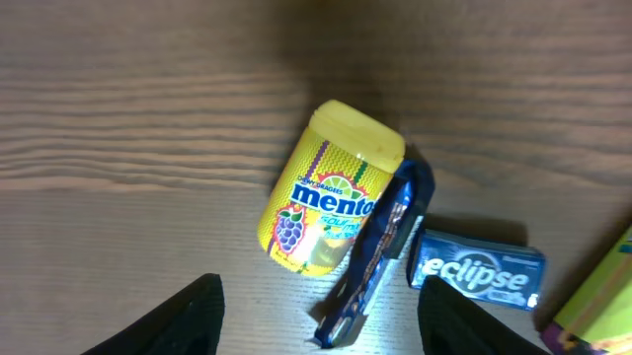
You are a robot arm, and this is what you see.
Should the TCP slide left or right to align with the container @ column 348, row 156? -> Right
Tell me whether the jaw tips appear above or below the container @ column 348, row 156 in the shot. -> Below
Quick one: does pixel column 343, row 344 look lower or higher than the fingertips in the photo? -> Lower
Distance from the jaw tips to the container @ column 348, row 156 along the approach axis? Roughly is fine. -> 8cm
